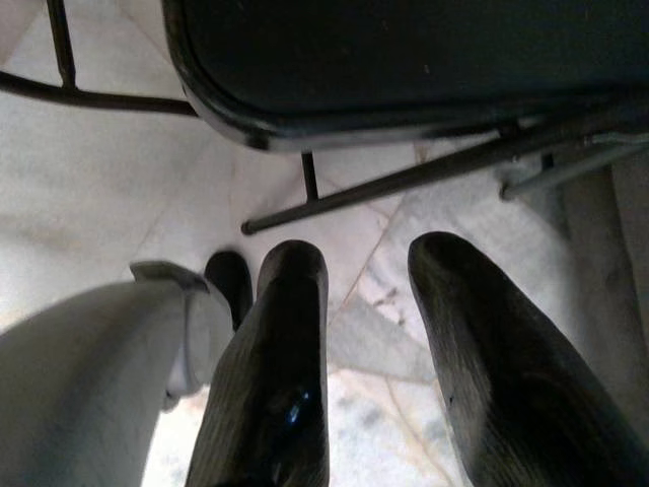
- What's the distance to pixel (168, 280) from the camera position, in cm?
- approx. 29.2 cm
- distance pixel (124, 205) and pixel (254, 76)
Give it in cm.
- approx. 48.6 cm
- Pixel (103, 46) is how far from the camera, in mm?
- approx. 602 mm
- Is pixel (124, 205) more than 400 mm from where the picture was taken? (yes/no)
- yes
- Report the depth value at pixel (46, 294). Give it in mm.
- approx. 612 mm
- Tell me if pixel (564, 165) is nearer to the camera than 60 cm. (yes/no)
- yes
